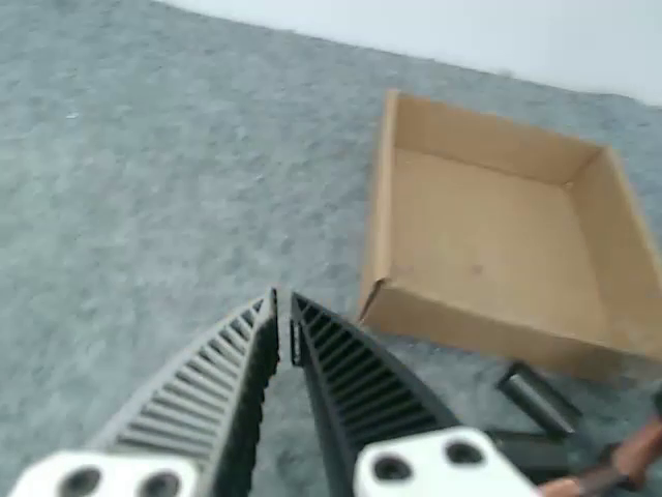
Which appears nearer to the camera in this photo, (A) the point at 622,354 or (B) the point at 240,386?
(B) the point at 240,386

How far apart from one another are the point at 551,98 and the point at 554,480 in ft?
1.206

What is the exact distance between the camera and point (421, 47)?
0.468 meters

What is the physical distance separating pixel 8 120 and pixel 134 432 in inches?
10.85

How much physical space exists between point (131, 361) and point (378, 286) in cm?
11.1

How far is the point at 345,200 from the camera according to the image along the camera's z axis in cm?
28.5

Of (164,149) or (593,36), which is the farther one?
(593,36)

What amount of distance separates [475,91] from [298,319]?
376mm

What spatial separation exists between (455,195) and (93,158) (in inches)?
9.07

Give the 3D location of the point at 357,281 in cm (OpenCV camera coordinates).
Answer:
(1.4, 1.5, 24.8)

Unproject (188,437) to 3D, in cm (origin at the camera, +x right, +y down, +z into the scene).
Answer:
(-2.5, 3.3, 8.3)

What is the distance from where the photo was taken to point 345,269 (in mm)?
251

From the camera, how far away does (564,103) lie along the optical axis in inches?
17.61

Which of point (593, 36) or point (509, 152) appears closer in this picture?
point (509, 152)

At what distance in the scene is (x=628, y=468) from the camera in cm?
18.4

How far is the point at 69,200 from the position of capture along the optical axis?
24.4 cm

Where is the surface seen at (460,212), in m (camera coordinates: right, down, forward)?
(0.088, -0.027, 0.316)

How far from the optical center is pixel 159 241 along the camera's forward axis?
0.778ft

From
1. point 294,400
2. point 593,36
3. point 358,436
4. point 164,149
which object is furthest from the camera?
point 593,36

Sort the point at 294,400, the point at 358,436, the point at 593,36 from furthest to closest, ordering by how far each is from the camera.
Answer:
the point at 593,36 > the point at 294,400 > the point at 358,436

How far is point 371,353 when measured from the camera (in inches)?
4.21

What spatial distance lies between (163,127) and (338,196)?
0.120m

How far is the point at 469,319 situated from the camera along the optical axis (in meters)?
0.220
